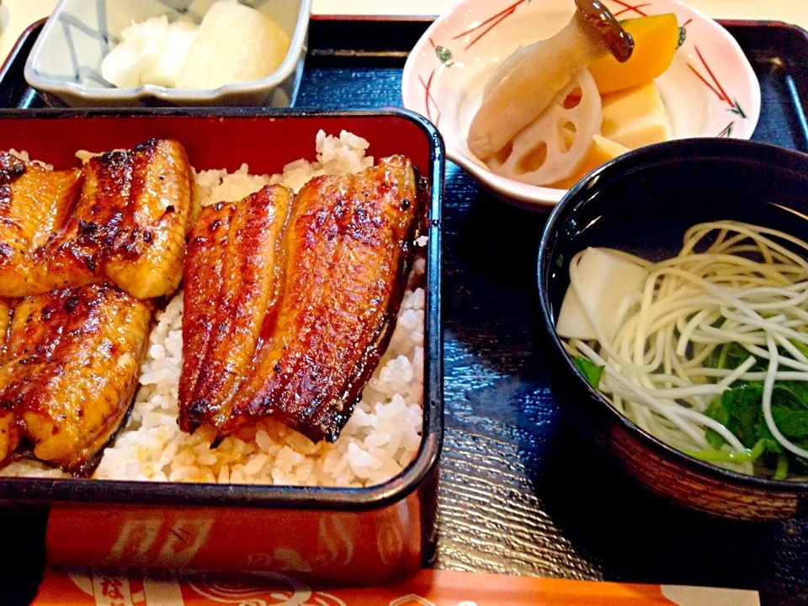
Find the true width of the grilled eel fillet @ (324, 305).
Around 0.067 m, I'd say.

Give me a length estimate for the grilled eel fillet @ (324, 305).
About 0.105 m, I think.

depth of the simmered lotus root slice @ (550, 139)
About 0.343 m from the camera.

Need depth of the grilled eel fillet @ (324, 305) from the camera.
It's about 0.287 m away.

